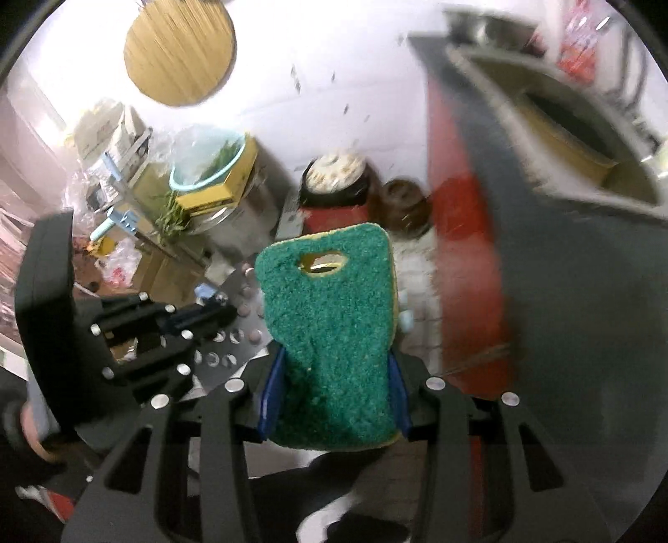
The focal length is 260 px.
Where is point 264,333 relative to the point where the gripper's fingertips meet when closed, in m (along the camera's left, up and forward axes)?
(0.055, -0.009, 0.056)

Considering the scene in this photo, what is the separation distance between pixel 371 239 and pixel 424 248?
972 mm

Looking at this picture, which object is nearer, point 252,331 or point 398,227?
point 252,331

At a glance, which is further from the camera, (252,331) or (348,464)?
(348,464)

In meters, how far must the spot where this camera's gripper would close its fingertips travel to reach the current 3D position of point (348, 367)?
0.03

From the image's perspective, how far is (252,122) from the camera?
0.84m

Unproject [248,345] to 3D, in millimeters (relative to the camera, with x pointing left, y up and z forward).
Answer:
(66, -55, 183)

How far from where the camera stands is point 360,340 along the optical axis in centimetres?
10.2

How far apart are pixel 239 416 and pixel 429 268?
3.243 ft

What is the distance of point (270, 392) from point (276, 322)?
3.6cm

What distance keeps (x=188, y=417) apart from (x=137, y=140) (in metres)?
1.27

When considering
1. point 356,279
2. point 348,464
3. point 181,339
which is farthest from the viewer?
point 348,464

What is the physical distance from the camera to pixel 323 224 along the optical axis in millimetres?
973

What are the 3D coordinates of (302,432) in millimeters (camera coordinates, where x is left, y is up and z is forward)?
(15, -71, 98)

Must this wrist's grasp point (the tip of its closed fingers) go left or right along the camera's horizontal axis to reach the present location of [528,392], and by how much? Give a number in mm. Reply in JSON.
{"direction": "right", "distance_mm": 125}

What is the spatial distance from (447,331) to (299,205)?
671 mm

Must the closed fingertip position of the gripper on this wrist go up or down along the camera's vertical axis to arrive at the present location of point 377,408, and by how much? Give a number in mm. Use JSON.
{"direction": "down", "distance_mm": 19}

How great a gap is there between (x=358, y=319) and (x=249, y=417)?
0.06m

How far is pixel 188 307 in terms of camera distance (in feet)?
0.57

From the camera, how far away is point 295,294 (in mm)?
110

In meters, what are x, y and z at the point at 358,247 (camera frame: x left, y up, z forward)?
(-0.010, 0.011, 0.109)

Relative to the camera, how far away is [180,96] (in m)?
0.67

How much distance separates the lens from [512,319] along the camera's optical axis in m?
0.14

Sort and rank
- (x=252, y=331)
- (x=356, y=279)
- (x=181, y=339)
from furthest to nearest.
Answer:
(x=252, y=331) > (x=181, y=339) > (x=356, y=279)

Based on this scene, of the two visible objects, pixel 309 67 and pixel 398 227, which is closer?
pixel 309 67

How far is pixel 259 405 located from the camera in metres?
0.07

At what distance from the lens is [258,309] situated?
0.19 m
